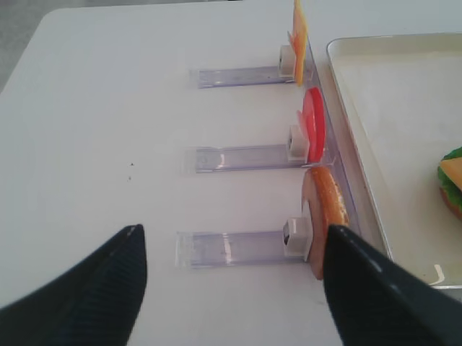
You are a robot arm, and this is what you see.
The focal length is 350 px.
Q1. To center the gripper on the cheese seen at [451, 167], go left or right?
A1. The cheese seen at [451, 167] lies to the gripper's right.

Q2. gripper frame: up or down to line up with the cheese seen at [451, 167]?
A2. For pointing at the cheese seen at [451, 167], the required vertical shift in the end effector's frame is down.

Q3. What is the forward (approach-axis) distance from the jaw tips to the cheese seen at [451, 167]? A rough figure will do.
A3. The approach depth from the fingertips to the cheese seen at [451, 167] is about 21 cm.

